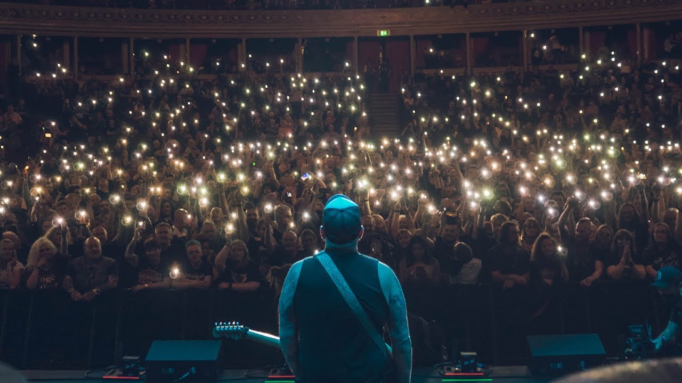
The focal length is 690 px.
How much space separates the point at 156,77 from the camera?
81.3ft

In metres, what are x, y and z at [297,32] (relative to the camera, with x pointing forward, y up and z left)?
(30.42, 6.99, 1.91)

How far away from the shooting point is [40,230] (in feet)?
35.8

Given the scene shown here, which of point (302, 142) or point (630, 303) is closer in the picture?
point (630, 303)

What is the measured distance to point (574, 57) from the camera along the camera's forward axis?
94.5 ft

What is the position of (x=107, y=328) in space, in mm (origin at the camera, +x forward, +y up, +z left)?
(8344, -1655, 2812)

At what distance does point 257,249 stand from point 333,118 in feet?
38.9

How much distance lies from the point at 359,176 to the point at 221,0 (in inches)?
784

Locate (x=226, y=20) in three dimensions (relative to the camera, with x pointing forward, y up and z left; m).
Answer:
(30.62, 7.58, 5.08)

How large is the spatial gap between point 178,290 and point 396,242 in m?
3.02

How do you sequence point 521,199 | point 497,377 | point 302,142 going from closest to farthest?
point 497,377 < point 521,199 < point 302,142

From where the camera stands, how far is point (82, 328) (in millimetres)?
8344

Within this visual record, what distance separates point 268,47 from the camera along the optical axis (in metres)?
32.0

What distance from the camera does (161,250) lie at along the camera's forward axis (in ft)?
29.3

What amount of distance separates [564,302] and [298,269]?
5.34 meters

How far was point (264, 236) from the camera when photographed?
9344 mm

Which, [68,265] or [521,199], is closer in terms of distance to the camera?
[68,265]

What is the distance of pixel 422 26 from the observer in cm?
3034

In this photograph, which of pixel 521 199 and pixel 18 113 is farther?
pixel 18 113

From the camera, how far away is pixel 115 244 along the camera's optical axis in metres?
9.48

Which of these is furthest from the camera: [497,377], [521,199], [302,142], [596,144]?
[302,142]

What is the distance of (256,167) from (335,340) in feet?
43.0

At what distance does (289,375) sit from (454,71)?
2342 cm
